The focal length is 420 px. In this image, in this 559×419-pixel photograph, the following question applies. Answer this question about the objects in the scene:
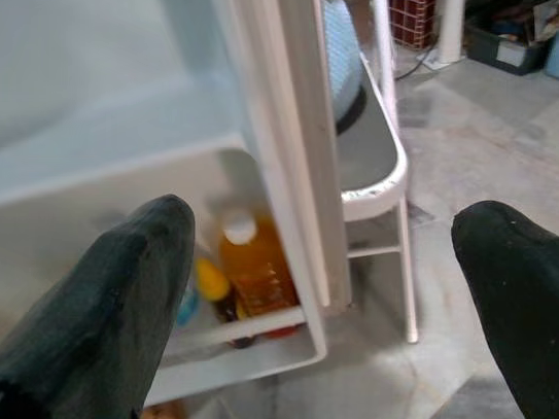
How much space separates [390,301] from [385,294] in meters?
0.016

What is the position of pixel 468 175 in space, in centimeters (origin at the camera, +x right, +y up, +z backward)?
(45.2, 8.1, -97.4)

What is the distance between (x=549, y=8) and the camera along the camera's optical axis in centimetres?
103.7

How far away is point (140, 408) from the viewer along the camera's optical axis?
2.92 inches

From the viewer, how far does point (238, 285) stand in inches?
17.01

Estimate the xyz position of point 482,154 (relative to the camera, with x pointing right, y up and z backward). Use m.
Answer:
(0.503, 0.135, -1.007)

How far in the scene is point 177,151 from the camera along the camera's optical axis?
0.232 metres

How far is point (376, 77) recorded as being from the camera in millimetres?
590

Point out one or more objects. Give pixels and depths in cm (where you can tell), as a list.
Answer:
- white stool [375, 155]: 51.9 cm
- orange juice bottle [253, 259]

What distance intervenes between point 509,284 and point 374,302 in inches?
30.91

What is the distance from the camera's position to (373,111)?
0.570 m

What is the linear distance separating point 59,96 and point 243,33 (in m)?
0.153

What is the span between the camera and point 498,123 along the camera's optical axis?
106.6cm

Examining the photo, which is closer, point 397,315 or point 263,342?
point 263,342

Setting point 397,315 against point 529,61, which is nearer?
point 397,315

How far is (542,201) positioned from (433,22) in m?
0.681

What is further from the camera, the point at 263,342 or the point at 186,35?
the point at 263,342

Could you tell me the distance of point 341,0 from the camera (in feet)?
1.713
